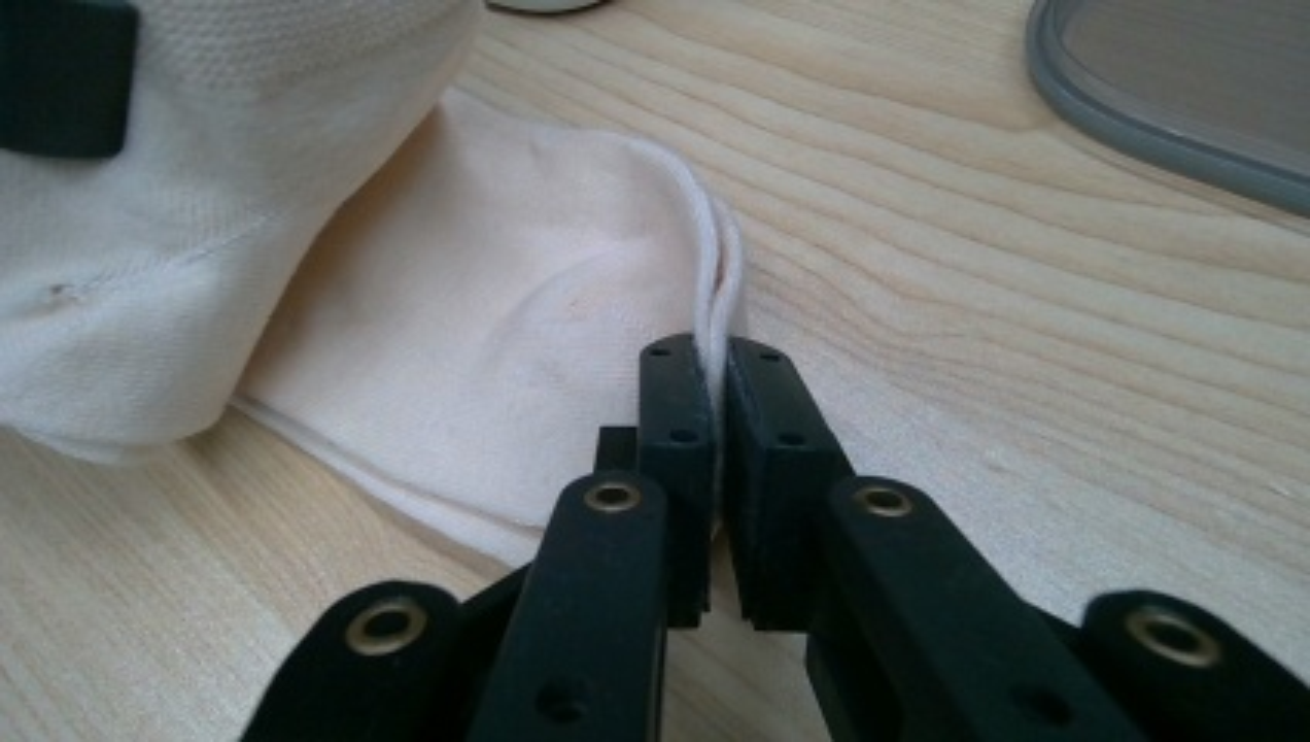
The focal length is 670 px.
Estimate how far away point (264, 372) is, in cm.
12.8
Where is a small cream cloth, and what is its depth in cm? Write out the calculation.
Position in the image: (532, 245)
Opposite edges: (392, 506), (629, 140)
Apparent size = √((629 - 392)² + (506 - 140)²) = 436 px
Real size ≈ 8.0 cm
Distance = focal length · real size / apparent size = 670 · 8.0 / 436 = 12.3 cm
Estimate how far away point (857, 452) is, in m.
0.11
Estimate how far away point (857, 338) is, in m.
0.12
